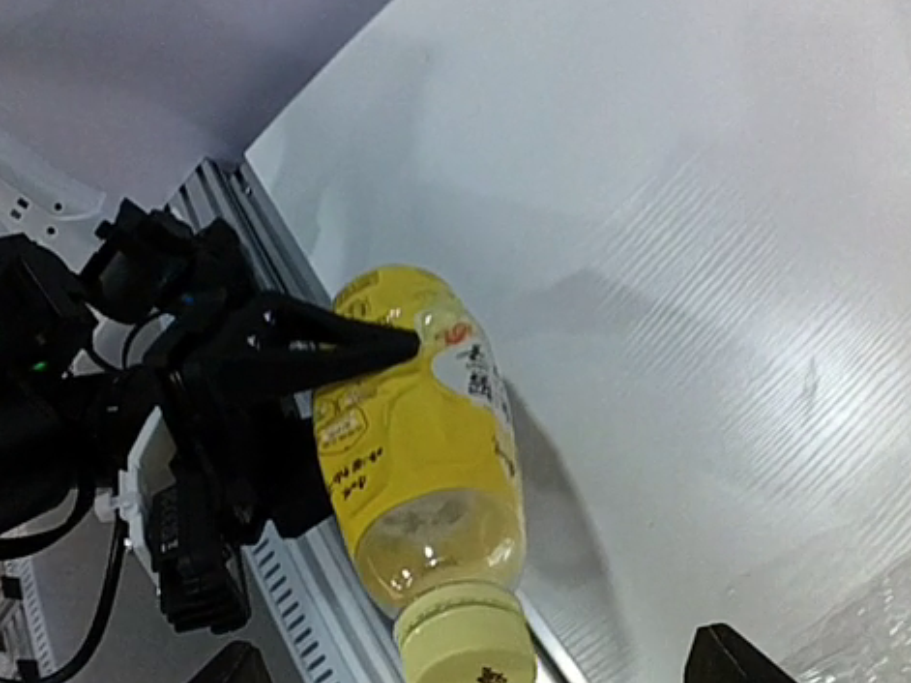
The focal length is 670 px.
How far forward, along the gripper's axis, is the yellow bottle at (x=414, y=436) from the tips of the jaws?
Approximately 4.2 inches.
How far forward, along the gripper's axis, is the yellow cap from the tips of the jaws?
Approximately 1.2 inches.
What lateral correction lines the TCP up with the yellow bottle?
For the yellow bottle: 0.5 inches left.
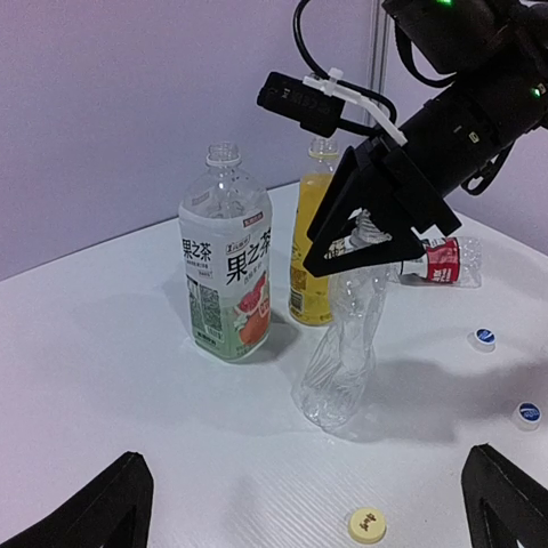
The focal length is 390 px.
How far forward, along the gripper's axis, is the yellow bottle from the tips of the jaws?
Approximately 13.0 inches.
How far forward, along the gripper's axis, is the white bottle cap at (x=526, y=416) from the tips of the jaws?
Approximately 7.0 inches.
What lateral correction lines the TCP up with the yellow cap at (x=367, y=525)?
For the yellow cap at (x=367, y=525): 2.3 inches right.
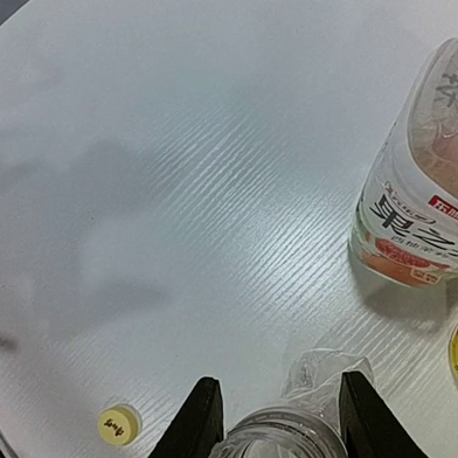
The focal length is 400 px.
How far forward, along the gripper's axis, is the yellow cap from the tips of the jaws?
Approximately 3.6 inches.
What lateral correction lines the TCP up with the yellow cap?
For the yellow cap: 4.4 inches left.
